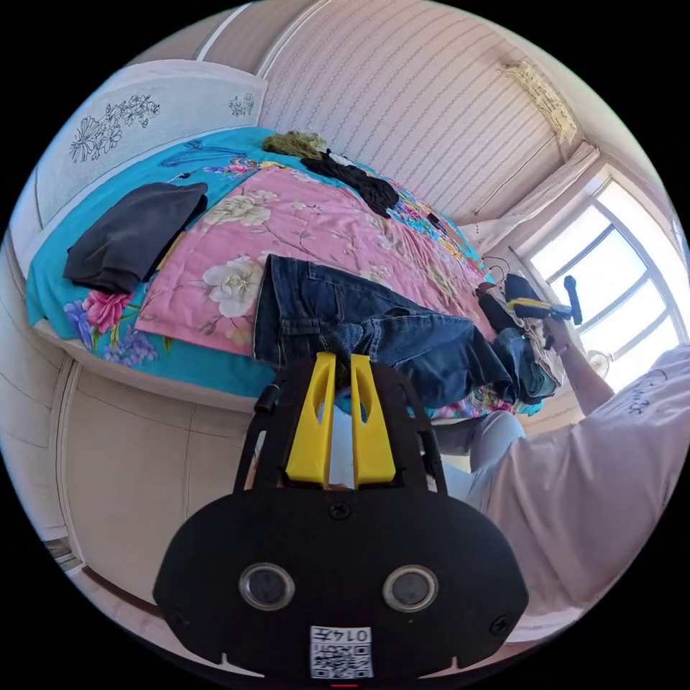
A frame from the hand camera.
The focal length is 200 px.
The depth of the point at x=424, y=290 is 31 inches.
The real-world distance between the point at x=384, y=192 and the point at x=440, y=254 is approximately 24 inches.
From the lens, the point at x=301, y=246 is about 21 inches away.
The point at x=471, y=202 is at a depth of 77 inches.
Measured from the camera, the point at x=228, y=233 is 17 inches away.
The z-distance from the camera to the point at x=180, y=351 is 12 inches.
The point at x=384, y=192 appears at a camera distance of 45 inches.
Seen from the camera, the point at x=440, y=254 lies at a depth of 43 inches.
